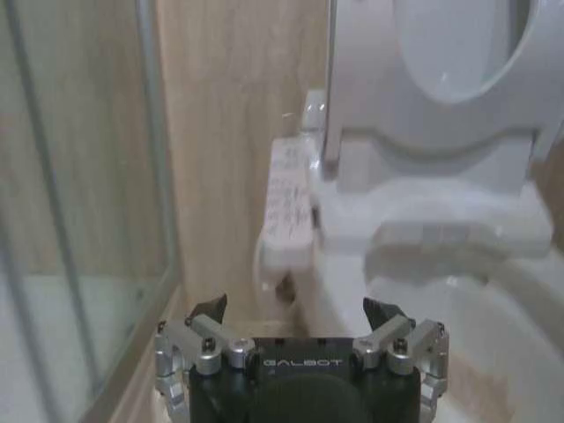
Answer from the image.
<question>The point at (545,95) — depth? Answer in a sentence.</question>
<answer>I'd say 0.427 m.</answer>
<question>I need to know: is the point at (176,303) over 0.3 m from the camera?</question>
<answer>yes</answer>
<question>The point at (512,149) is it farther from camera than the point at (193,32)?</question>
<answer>no</answer>
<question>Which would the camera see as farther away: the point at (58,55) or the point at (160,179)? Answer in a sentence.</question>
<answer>I'd go with the point at (160,179).</answer>
